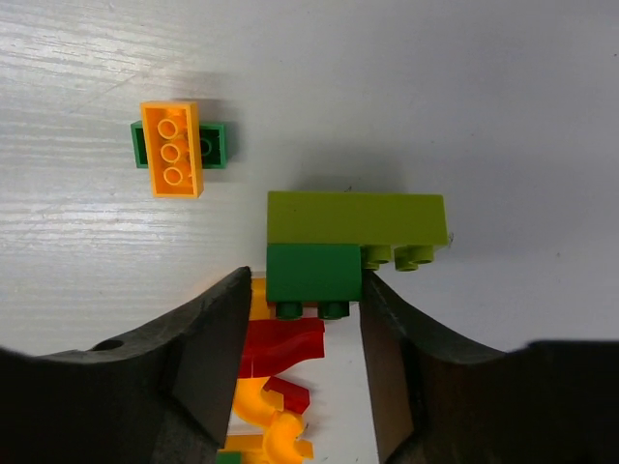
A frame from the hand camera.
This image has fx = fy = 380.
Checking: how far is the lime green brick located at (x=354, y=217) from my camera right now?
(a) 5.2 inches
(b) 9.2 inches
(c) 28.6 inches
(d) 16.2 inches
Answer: (a) 5.2 inches
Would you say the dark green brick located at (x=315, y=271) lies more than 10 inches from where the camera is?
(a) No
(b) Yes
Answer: (a) No
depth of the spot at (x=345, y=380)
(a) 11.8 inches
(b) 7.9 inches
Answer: (b) 7.9 inches
